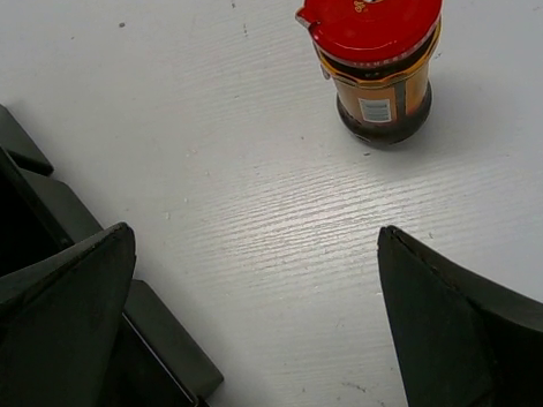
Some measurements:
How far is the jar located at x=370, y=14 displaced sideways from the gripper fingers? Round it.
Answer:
right 0.05 m
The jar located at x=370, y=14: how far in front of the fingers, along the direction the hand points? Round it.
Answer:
approximately 0.12 m
